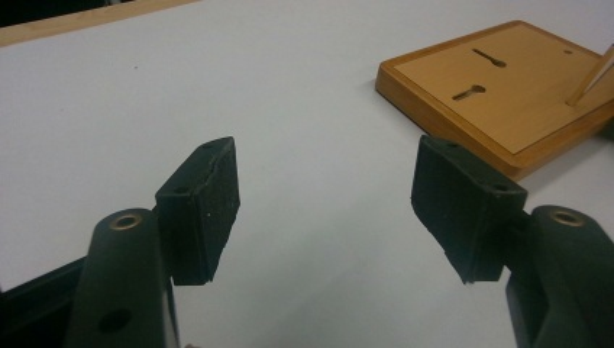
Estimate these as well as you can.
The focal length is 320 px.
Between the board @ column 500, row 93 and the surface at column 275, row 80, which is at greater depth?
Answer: the surface at column 275, row 80
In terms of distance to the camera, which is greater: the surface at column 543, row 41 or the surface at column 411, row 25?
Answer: the surface at column 411, row 25
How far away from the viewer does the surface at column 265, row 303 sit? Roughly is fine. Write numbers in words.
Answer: fourteen centimetres
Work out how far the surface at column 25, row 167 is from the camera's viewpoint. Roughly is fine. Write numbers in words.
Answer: nineteen centimetres
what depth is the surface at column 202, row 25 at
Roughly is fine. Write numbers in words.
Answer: thirty-two centimetres
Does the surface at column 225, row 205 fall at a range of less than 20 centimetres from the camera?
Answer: yes
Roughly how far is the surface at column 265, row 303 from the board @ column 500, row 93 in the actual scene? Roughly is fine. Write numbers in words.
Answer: twenty-one centimetres
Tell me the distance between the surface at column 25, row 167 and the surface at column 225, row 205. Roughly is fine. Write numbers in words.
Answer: seventeen centimetres
